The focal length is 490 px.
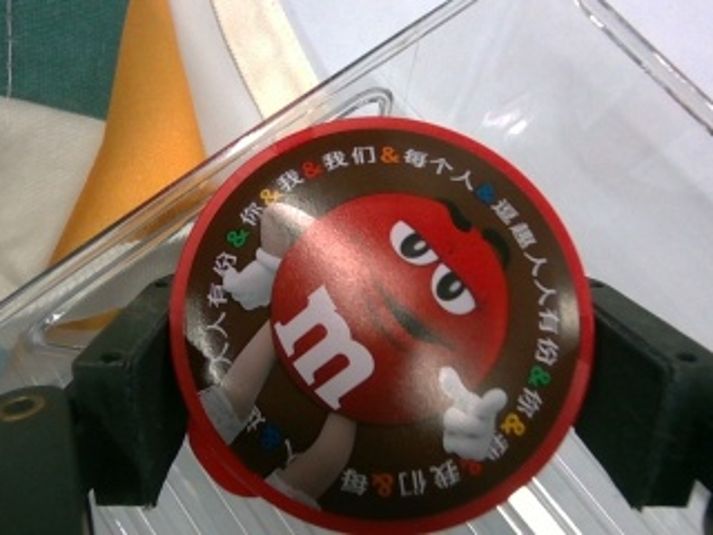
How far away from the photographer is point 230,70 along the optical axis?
17.1cm

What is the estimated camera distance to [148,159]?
0.12 m

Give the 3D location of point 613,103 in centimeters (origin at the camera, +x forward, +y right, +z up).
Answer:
(17.4, 9.0, 5.8)

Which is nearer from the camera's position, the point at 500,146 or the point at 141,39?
the point at 141,39

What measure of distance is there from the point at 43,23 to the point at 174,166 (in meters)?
0.04

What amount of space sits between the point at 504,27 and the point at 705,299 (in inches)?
4.52

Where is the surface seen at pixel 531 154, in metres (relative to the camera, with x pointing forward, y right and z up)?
(0.167, 0.059, 0.038)

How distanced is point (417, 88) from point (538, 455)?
0.14 meters

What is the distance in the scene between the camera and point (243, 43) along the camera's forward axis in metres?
0.17

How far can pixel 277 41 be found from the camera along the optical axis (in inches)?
6.73

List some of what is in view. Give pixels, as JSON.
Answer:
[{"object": "clear plastic tray", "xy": [662, 168]}]

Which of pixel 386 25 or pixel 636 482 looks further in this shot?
pixel 386 25

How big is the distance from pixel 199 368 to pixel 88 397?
15 mm

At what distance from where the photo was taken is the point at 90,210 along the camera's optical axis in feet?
0.37

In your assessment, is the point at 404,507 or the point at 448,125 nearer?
the point at 404,507

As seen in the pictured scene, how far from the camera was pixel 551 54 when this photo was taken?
178 millimetres

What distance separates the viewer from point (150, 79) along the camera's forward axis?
5.36 inches

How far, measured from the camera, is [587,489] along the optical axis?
0.14 metres
